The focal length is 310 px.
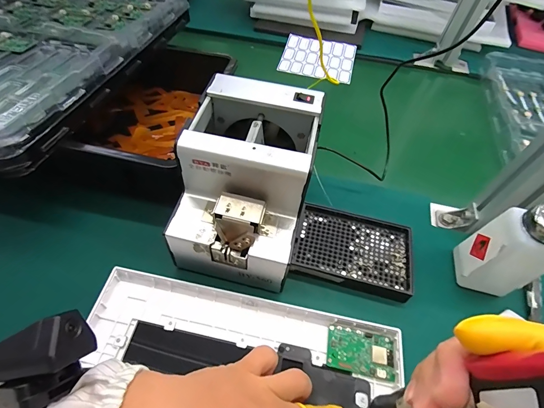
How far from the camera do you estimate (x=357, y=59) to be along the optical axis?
2.317 feet

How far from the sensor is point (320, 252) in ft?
1.242

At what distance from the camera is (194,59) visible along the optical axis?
61.8cm

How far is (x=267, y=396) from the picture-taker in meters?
0.223

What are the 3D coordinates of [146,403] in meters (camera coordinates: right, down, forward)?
(-0.072, 0.114, 0.175)

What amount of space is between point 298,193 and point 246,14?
709 mm

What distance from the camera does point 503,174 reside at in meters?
0.381

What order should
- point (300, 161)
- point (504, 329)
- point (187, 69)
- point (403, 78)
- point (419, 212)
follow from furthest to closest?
1. point (403, 78)
2. point (187, 69)
3. point (419, 212)
4. point (300, 161)
5. point (504, 329)

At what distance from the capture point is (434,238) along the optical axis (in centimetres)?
42.0

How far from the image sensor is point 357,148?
728 mm

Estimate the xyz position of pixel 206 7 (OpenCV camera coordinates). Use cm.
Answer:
(-17.3, -51.2, 80.8)

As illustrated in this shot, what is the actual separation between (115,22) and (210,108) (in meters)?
0.360

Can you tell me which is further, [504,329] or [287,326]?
[287,326]

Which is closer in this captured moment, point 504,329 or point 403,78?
point 504,329

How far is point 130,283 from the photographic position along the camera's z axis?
34.3cm

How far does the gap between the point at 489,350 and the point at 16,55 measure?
636 mm

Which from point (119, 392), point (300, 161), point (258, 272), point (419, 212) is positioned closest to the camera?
point (119, 392)

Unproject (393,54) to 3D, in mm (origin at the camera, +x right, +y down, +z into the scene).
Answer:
(276, -344, 734)

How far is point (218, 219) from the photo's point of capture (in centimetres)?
29.0

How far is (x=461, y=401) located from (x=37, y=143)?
16.06 inches

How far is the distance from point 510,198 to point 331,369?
27.5cm

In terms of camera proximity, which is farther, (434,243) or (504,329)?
(434,243)

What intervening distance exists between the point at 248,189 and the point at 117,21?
18.05 inches
